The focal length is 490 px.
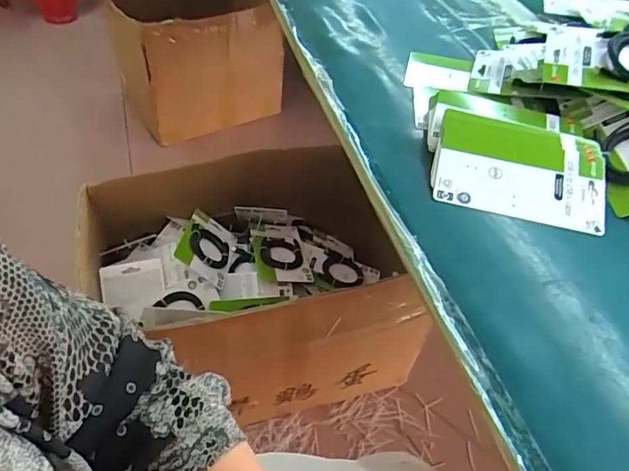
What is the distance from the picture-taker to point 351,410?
113.3 centimetres

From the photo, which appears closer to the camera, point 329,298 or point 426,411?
point 329,298

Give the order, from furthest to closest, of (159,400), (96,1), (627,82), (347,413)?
(96,1), (347,413), (627,82), (159,400)

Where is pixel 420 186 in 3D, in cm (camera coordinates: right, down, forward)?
(12.1, -5.6, 56.3)

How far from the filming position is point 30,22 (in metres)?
2.059

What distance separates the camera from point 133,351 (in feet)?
1.043

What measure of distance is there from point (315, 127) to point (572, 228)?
54.71 inches

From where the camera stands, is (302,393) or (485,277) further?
(302,393)

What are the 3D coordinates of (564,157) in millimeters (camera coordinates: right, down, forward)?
(293, -91, 579)

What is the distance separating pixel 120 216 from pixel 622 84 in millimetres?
838

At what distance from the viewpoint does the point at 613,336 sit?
43.9 centimetres

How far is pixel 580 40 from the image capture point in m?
0.651

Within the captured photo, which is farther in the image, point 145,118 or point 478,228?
point 145,118

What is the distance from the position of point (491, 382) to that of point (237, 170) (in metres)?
0.745

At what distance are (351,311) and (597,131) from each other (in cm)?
43.4

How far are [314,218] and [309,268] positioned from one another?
24.7 centimetres

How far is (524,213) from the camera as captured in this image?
54.1 centimetres

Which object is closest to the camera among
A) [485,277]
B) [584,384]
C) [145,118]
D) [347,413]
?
[584,384]

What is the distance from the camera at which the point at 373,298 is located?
805 millimetres

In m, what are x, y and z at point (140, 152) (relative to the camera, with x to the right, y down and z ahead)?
(-0.585, -0.278, 1.658)

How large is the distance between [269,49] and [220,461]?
5.146 feet

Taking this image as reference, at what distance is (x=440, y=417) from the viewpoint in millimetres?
1172

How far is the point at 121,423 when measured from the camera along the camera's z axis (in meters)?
0.290
